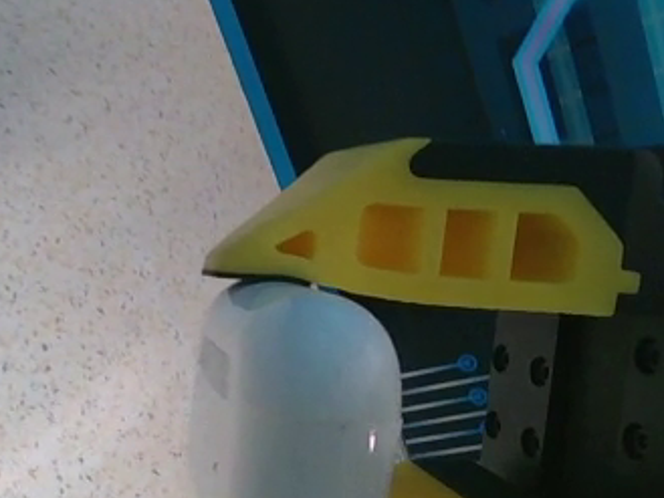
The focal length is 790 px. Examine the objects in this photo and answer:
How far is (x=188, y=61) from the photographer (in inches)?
22.79

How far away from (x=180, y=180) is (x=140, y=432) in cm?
18.4

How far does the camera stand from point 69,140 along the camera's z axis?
0.424 m

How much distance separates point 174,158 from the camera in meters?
0.523

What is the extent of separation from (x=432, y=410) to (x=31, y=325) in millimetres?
498

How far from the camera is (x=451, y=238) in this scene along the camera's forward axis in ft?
0.435

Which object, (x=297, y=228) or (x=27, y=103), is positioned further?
(x=27, y=103)

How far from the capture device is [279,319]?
0.098 meters

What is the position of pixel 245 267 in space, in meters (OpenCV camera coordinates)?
(-0.014, 0.003, 0.127)

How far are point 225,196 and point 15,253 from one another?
0.761 ft

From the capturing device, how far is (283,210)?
0.129 m

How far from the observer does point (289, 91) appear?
71.6 cm

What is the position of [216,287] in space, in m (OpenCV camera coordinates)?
(-0.079, 0.026, 0.529)

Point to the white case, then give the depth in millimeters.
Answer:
(289, 448), 93 millimeters

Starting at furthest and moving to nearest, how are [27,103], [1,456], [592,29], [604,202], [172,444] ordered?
[592,29]
[172,444]
[27,103]
[1,456]
[604,202]

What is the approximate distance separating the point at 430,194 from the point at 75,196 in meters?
0.328

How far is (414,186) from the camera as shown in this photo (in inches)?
4.98

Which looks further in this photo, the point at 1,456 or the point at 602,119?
the point at 602,119
